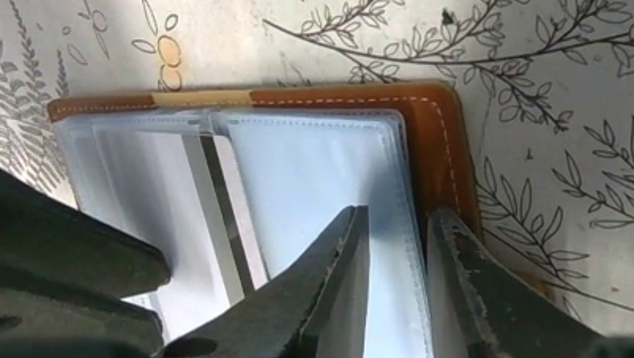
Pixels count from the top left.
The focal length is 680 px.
the point at (x=407, y=238) depth (from camera) ... 15.5 centimetres
range to the point at (x=319, y=90) ... 16.2 centimetres
range the point at (x=322, y=152) to the point at (x=259, y=16) ... 3.7 centimetres
camera range to the point at (x=443, y=13) ... 13.3 centimetres
camera depth of the point at (x=322, y=152) ... 16.2 centimetres
3D dist the point at (x=443, y=13) to the point at (x=347, y=136) ... 3.7 centimetres
